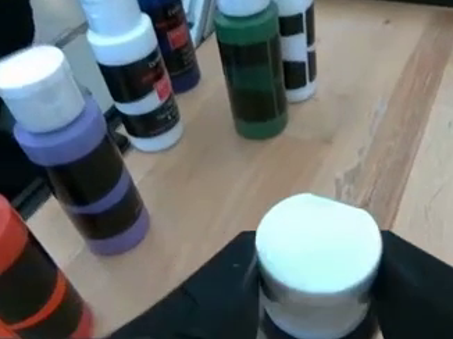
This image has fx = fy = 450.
**Check the length of the purple bottle at column 61, row 134. Roughly is fine.**
100 millimeters

**To pick up the purple bottle at column 61, row 134, how wide is it across? Roughly is fine.**
28 millimeters

**Work out how far the purple bottle at column 61, row 134 is from the camera's viewpoint. Roughly is fine.**
169 millimeters

